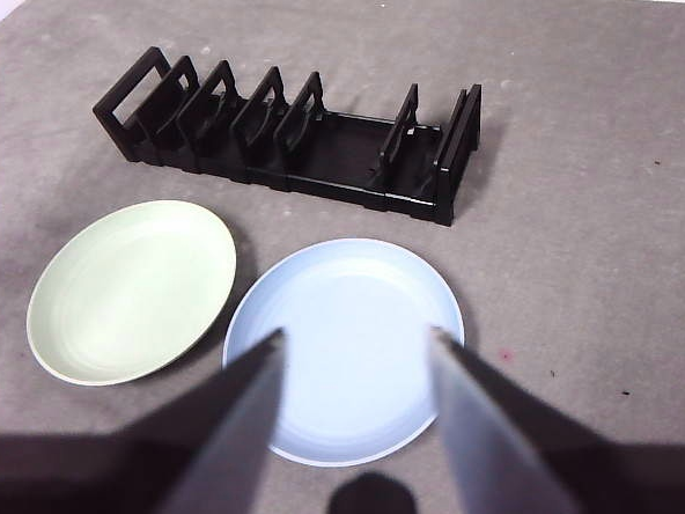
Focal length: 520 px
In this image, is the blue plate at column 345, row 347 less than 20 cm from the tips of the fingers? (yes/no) no
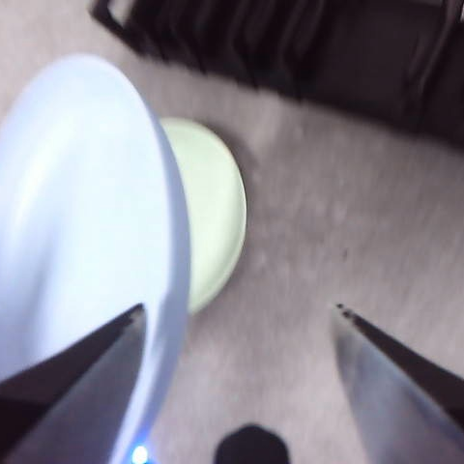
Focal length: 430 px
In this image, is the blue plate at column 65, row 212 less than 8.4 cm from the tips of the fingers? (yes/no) no
